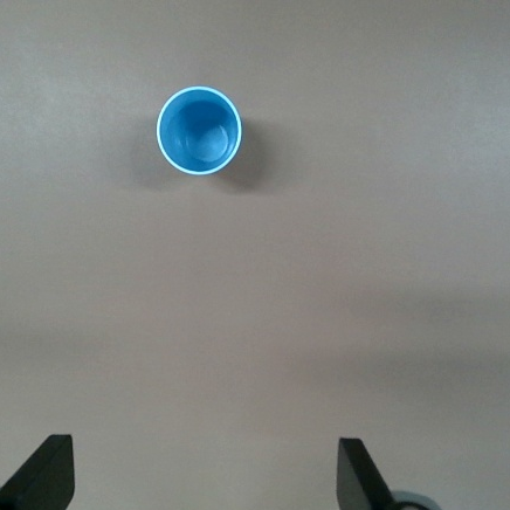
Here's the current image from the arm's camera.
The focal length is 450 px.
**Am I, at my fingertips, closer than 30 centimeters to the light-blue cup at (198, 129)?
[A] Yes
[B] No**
B

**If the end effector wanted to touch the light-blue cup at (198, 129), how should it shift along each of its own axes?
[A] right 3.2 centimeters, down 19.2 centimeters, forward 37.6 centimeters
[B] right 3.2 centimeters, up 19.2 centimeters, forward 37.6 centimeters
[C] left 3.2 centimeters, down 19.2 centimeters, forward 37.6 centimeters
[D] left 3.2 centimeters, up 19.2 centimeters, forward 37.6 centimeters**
D

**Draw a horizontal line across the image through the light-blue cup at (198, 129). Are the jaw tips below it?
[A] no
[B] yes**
B

